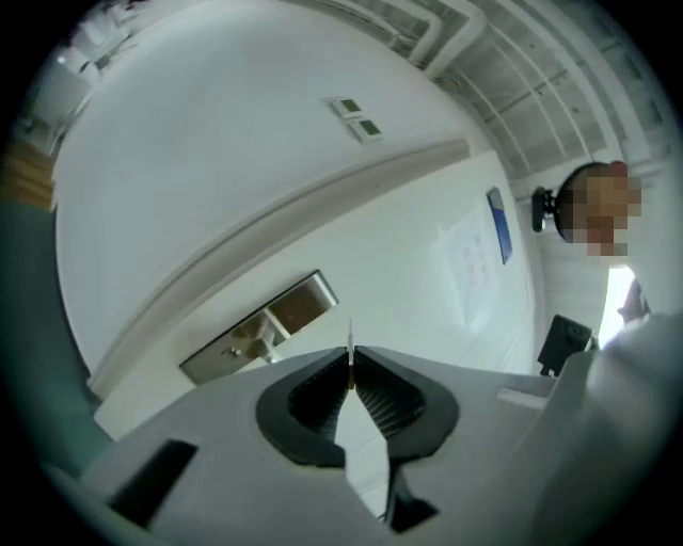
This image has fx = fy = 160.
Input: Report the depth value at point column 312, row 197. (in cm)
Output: It's 35.4 cm away.
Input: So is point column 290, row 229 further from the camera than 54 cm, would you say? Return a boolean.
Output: False
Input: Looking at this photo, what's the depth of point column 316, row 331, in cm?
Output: It's 27.4 cm away.
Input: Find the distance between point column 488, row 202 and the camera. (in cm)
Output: Depth: 40.0 cm.
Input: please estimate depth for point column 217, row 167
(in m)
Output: 0.299 m from the camera.
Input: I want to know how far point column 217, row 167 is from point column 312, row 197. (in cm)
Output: Estimated: 26.3 cm.
